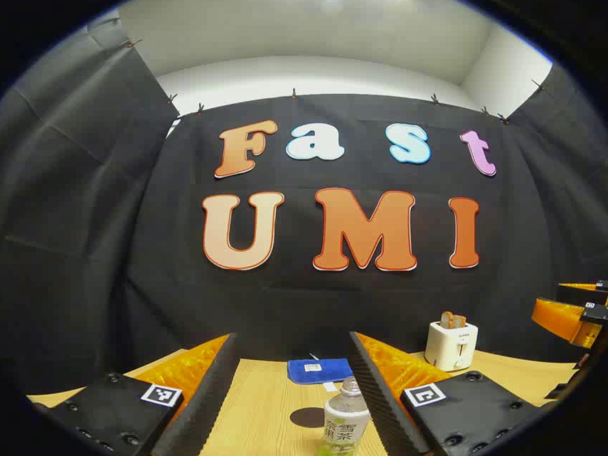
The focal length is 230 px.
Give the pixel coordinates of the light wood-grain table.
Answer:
(264, 421)

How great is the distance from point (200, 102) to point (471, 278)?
1769 mm

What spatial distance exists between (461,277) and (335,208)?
57.7 centimetres

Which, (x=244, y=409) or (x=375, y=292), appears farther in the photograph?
(x=375, y=292)

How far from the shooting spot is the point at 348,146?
85.4cm

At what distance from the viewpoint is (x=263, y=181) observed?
83.5 centimetres

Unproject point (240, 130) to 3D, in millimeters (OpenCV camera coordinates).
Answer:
(-286, -513, 931)

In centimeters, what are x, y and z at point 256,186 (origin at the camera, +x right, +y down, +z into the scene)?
(-17.8, -17.8, 83.2)

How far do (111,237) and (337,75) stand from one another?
1.574 meters

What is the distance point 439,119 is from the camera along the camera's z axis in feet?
2.793

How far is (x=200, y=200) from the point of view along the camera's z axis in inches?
32.33

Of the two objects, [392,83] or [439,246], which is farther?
[392,83]

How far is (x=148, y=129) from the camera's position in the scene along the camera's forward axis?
83.5 centimetres

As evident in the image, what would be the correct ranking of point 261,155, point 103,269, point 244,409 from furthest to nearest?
point 261,155, point 103,269, point 244,409

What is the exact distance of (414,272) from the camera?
699mm

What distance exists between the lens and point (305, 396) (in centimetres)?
41.8

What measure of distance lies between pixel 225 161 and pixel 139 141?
46.1cm

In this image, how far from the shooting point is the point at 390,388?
62 millimetres
